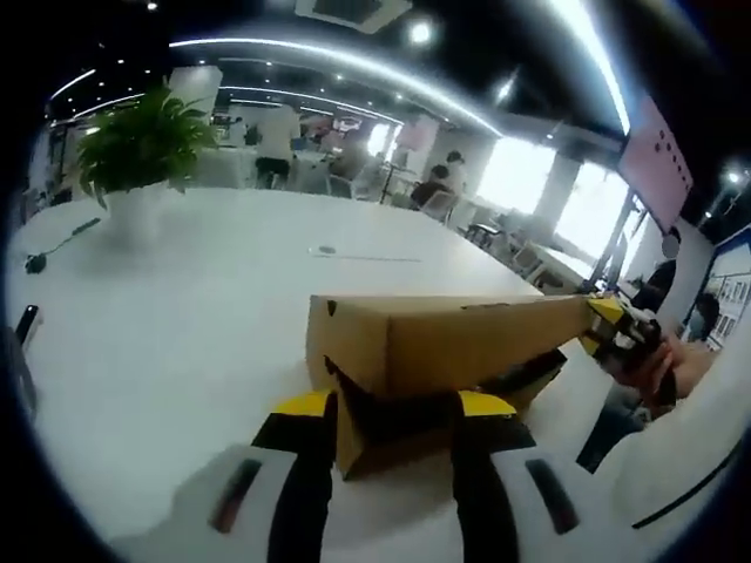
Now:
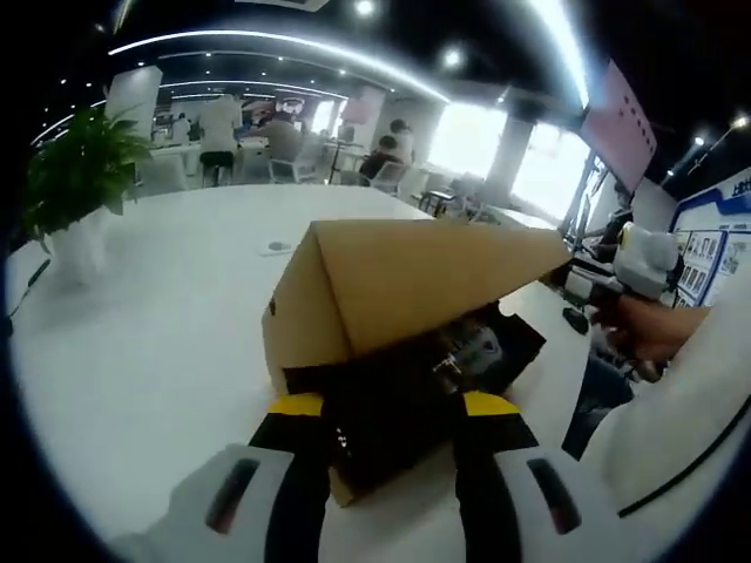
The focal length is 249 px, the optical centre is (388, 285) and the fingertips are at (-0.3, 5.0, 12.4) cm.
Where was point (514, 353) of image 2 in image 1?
[533, 366]
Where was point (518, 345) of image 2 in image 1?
[538, 361]
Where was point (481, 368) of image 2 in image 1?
[497, 376]
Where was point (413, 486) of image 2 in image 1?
[418, 474]
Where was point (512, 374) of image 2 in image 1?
[532, 386]
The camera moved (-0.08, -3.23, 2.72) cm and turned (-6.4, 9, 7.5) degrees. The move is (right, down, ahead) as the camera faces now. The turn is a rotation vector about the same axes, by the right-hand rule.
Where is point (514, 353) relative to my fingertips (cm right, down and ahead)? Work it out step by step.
In image 1: (533, 366)
Lens distortion: too large to triangulate
Depth ≈ 28.1 cm
Right of the camera ≈ 16.2 cm
Down from the camera ≈ 8.7 cm
From the fingertips = (right, down, depth) - fingertips = (16.2, 8.7, 28.1) - (-0.3, 5.0, 12.4) = (16.5, 3.7, 15.7) cm
Between the fingers? no
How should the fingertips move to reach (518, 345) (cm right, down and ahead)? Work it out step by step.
In image 1: (538, 361)
Lens distortion: too large to triangulate
Depth ≈ 28.9 cm
Right of the camera ≈ 17.1 cm
Down from the camera ≈ 7.8 cm
From the fingertips = (right, down, depth) - fingertips = (17.1, 7.8, 28.9) - (-0.3, 5.0, 12.4) = (17.4, 2.8, 16.5) cm
Between the fingers? no
